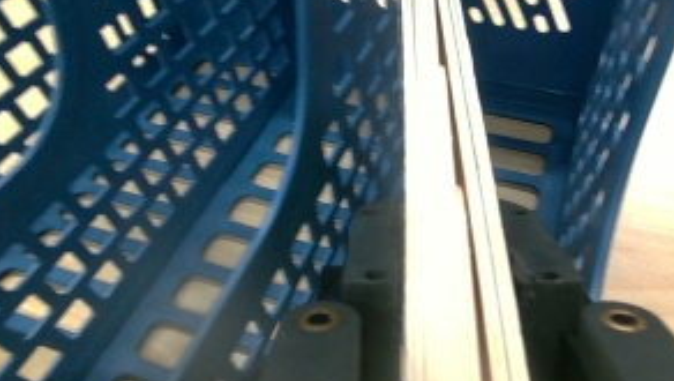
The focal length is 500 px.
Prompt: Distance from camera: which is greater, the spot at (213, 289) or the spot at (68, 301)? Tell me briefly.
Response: I'd go with the spot at (213, 289).

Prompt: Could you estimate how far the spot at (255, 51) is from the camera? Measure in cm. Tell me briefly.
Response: That's 27.6 cm.

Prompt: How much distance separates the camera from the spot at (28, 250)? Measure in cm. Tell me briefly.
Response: Maybe 17.3 cm.

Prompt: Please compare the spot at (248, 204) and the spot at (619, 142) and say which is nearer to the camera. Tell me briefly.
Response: The spot at (619, 142) is nearer the lens.

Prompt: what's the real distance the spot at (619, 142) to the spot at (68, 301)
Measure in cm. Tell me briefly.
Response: It comes to 19.2 cm.

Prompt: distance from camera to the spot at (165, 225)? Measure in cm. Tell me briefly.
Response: 23.6 cm.

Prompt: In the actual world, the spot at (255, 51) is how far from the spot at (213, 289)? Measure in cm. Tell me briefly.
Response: Around 12.7 cm, point to point.

